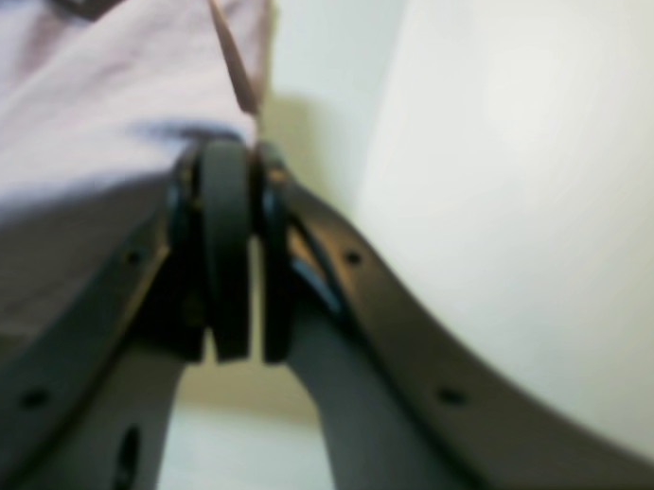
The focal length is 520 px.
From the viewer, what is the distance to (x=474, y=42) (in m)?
0.33

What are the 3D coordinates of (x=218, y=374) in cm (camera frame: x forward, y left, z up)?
(21.8, 4.7, -5.5)

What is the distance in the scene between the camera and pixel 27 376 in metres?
0.06

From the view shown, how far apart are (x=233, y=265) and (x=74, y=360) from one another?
38mm

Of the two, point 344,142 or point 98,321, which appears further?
point 344,142

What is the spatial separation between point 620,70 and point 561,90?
0.166 feet

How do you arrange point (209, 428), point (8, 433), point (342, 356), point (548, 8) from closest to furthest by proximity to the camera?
point (8, 433) → point (342, 356) → point (209, 428) → point (548, 8)

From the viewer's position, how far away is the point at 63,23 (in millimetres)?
227

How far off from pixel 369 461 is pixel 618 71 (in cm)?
35.7

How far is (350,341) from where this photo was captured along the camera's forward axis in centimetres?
7.2

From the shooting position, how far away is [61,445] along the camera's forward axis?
0.166 ft

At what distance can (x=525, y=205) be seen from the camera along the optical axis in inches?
11.59

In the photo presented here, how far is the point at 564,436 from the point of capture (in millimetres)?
58

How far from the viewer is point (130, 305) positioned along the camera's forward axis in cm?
7.1

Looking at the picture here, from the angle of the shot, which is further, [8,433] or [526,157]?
[526,157]

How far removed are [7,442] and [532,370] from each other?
0.25 metres

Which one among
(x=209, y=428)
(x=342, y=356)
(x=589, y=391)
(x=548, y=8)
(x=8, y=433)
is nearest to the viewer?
(x=8, y=433)

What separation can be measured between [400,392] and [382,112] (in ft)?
0.81

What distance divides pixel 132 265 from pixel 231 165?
0.03 m

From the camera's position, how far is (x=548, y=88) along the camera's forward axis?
0.33 metres

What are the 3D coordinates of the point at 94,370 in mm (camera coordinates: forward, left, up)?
(59, 28, -15)

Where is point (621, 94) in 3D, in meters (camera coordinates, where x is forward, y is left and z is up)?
(0.344, -0.178, 0.094)
